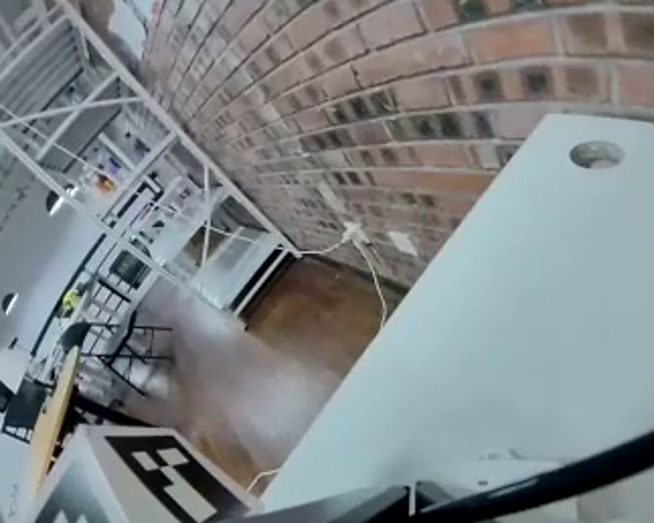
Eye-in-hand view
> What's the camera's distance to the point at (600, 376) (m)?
0.129 m
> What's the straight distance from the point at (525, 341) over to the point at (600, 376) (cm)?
5.7 cm
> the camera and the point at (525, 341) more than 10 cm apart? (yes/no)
Yes
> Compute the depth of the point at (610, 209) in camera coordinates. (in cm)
19.8 cm
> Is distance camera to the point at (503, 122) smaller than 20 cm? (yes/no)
No
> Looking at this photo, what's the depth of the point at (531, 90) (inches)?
13.4 in
